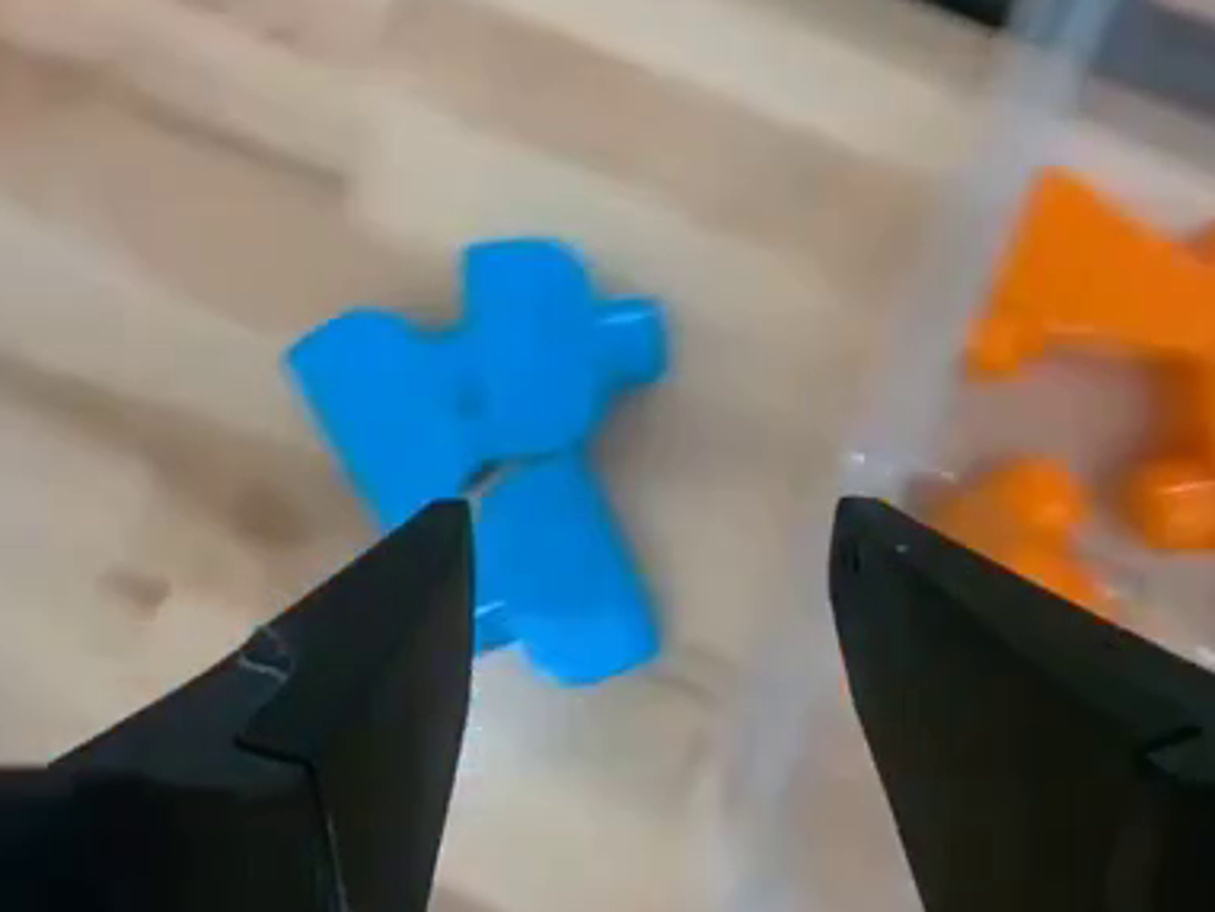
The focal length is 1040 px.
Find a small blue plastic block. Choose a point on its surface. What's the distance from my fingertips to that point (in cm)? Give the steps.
Where the fingertips would meet: at (679, 553), depth ~ 10.9 cm
Small blue plastic block: at (473, 400), depth ~ 30.3 cm
Ahead = object depth - fingertip depth = 30.3 - 10.9 = 19.4 cm
Right of the fingertips ~ -4.1 cm
Down from the fingertips ~ -1.1 cm
Distance = sqrt(ahead**2 + right**2 + down**2) = sqrt(19.4**2 + (-4.1)**2 + (-1.1)**2) = 19.9 cm
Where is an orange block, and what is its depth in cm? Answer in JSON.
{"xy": [1104, 288], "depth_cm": 28.8}
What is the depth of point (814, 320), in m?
0.329
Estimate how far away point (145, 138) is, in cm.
35.2
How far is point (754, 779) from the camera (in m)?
0.317
